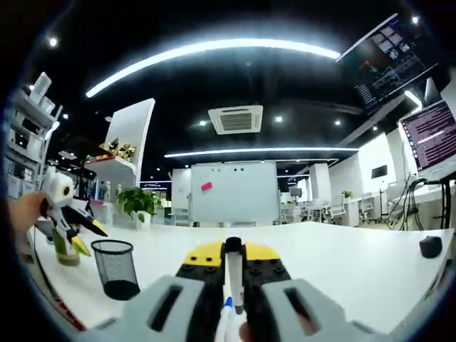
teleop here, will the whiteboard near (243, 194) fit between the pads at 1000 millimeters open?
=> Yep.
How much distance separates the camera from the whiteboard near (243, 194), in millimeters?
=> 1470 millimeters, roughly.
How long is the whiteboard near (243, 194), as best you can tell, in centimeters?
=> Maybe 89.4 centimeters.
